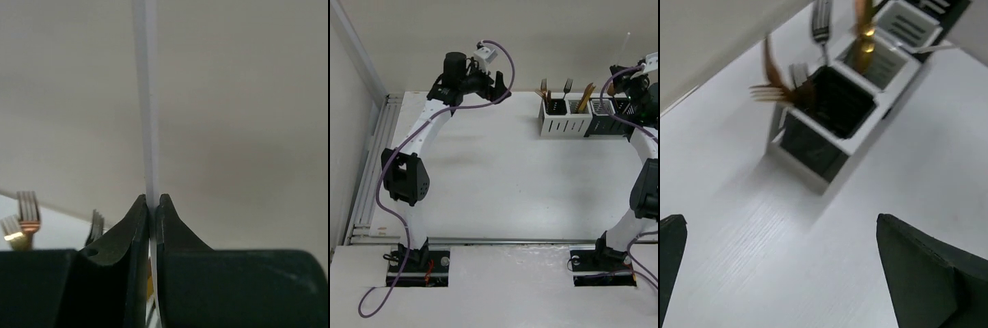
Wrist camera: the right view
**Question:** What is the distance between the camera and the containers at (842, 120)?
**Answer:** 45.1cm.

**Question:** How far off is the copper forks at (786, 93) from whoever took this picture?
**Answer:** 35.0cm.

